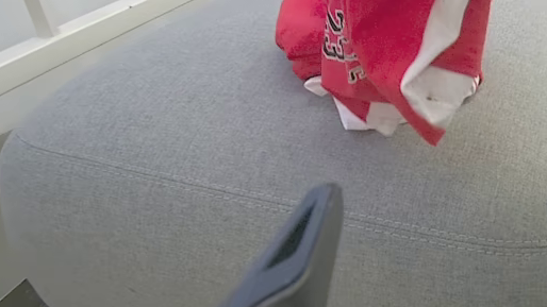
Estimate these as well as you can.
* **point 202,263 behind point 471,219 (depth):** 8.2 cm.
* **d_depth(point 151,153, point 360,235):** 8.7 cm.
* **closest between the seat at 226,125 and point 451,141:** Point 451,141.
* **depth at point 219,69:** 49.0 cm.
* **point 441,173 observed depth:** 34.5 cm.
